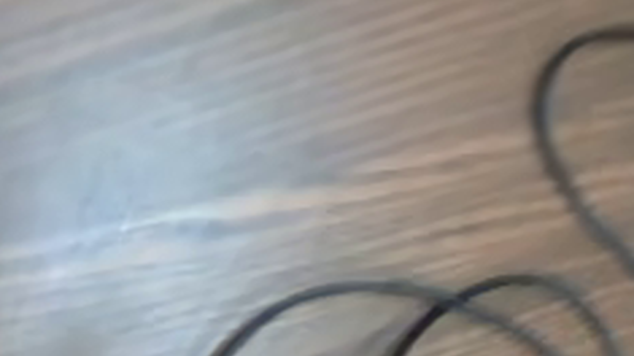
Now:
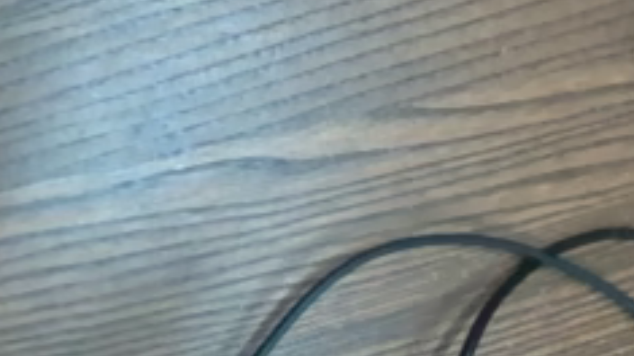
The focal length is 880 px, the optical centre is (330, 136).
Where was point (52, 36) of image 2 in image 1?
[11, 122]
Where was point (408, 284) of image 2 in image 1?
[331, 329]
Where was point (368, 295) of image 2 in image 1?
[295, 339]
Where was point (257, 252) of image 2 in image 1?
[194, 303]
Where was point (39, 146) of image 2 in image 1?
[0, 216]
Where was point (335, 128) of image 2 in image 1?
[260, 193]
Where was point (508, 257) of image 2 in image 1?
[420, 303]
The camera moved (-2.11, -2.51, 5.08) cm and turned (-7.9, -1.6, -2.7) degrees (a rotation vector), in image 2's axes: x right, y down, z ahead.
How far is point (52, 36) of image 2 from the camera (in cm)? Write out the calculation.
Same point in image 1: (11, 122)
Lens distortion: small
With the camera's turn undone = (11, 122) rotated by (7.9, 1.6, 2.7) degrees = (39, -14)
Parallax in y = -14 - 36 = -50 px
Pixels from centre = -14 - 136 = -150 px
Depth = (focal length * move down - pixels from centre * move ahead) / parallax = (880 * (-2.51) - (-150) * 5.08) / (-50) = (-2208.8 - (-762)) / (-50) = -1446.8 / (-50) = 28.9 cm
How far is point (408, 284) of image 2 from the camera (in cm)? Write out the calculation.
Same point in image 1: (331, 329)
Lens distortion: small
With the camera's turn undone = (331, 329) rotated by (7.9, 1.6, 2.7) degrees = (349, 205)
Parallax in y = 205 - 284 = -79 px
Pixels from centre = 205 - 136 = 69 px
Depth = (focal length * move down - pixels from centre * move ahead) / parallax = (880 * (-2.51) - 69 * 5.08) / (-79) = (-2208.8 - 350.52) / (-79) = -2559.32 / (-79) = 32.4 cm
